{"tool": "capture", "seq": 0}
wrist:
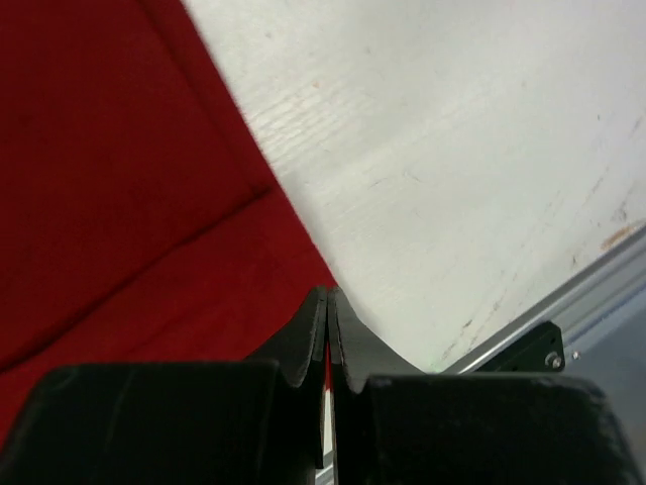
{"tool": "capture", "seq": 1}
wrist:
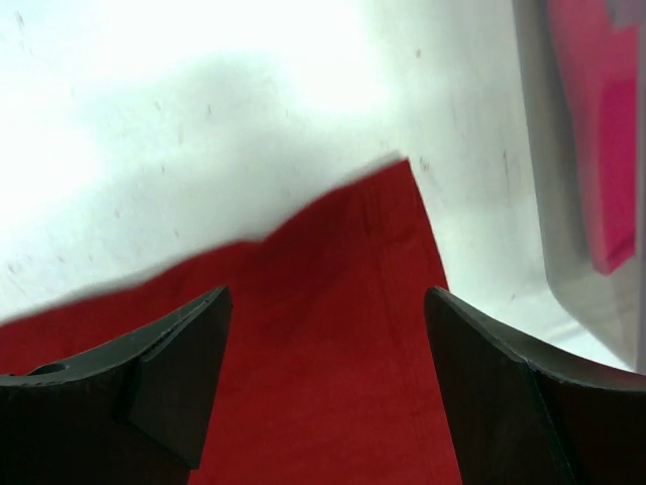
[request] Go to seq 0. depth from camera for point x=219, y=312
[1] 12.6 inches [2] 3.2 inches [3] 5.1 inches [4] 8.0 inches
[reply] 4
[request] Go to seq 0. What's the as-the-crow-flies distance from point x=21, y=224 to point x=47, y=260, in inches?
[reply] 0.7 inches
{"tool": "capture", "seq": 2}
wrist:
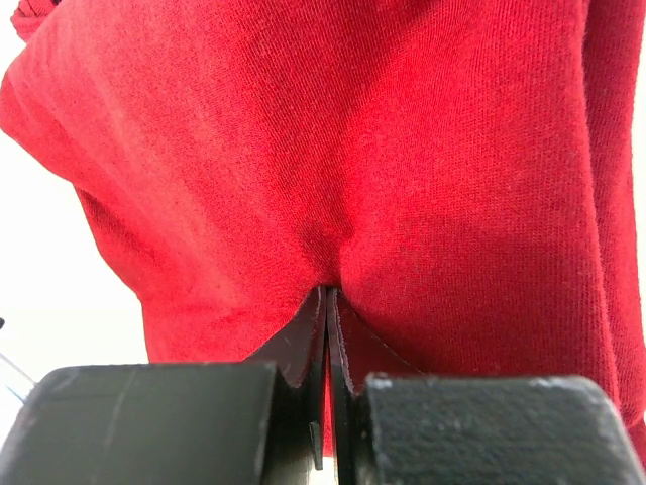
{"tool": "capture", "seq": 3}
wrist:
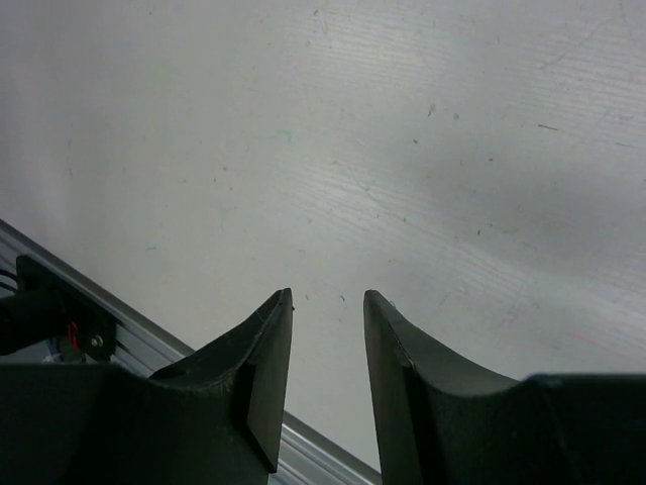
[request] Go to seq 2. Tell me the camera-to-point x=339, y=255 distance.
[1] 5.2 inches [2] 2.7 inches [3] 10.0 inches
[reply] 1
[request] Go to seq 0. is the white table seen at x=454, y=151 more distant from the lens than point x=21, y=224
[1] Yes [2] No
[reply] 1
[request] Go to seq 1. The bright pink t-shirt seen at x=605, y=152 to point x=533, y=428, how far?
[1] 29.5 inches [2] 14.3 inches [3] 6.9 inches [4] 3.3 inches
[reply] 3
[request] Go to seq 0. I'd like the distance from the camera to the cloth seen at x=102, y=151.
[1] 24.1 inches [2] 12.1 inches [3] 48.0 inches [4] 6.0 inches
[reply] 4
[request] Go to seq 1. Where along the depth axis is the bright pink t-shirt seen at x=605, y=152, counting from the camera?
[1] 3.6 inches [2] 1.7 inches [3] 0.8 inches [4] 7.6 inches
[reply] 4
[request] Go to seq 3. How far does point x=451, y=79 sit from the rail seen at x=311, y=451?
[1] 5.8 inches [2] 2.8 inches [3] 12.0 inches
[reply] 3
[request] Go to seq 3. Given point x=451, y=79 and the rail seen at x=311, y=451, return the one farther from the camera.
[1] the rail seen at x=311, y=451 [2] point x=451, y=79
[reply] 1
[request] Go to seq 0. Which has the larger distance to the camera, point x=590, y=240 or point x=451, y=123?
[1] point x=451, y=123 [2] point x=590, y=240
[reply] 2
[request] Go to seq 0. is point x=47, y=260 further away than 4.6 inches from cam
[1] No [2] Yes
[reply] 2
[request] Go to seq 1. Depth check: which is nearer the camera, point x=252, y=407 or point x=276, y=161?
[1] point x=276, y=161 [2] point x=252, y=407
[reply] 1
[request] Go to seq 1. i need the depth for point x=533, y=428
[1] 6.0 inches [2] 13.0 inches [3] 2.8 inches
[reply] 3
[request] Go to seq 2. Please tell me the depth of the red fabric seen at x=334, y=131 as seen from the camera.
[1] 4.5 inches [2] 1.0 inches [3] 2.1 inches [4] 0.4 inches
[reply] 1
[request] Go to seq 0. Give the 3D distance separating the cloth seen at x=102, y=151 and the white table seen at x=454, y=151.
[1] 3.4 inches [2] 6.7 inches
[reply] 2
